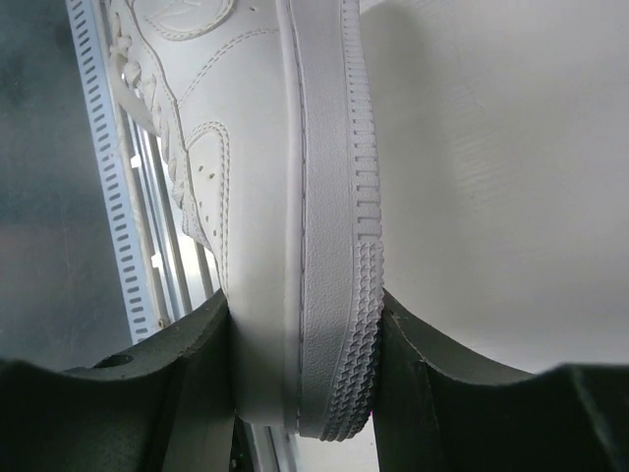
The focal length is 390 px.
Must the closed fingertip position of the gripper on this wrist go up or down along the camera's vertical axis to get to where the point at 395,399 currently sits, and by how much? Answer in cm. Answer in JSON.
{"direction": "down", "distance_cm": 1.8}

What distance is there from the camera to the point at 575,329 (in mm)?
231

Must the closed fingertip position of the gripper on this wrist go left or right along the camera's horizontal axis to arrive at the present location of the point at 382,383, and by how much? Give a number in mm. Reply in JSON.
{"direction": "right", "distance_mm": 22}

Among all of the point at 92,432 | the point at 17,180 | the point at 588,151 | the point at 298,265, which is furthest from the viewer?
the point at 17,180

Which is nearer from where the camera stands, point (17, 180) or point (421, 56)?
point (421, 56)

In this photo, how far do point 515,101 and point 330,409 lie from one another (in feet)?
0.737

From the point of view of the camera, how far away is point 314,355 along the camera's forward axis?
0.106 m

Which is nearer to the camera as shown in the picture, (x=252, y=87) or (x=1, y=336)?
(x=252, y=87)

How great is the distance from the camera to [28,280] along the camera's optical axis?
47.6 centimetres

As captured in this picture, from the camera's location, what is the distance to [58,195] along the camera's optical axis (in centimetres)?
44.5

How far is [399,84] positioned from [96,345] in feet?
1.342

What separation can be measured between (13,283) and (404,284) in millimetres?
500

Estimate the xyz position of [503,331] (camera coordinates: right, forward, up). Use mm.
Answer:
(123, 248, -60)

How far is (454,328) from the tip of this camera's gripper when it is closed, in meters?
0.156

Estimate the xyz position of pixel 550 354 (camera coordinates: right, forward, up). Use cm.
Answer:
(14.7, 23.7, -7.2)

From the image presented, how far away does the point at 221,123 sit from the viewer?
12.3cm

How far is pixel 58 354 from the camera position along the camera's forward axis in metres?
0.454

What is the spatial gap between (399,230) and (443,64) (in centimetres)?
11.6

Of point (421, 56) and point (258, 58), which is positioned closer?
point (258, 58)

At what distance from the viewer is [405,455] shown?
82mm

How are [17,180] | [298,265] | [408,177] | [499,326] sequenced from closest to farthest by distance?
[298,265], [499,326], [408,177], [17,180]

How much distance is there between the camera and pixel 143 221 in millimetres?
387

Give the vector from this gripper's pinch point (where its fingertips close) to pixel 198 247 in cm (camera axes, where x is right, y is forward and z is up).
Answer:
(-10.4, 20.9, 1.3)

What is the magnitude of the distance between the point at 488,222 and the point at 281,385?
0.637 feet

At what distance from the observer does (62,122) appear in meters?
0.437

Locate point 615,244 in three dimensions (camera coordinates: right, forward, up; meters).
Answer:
(0.175, 0.221, -0.003)

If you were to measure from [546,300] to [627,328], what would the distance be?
43 millimetres
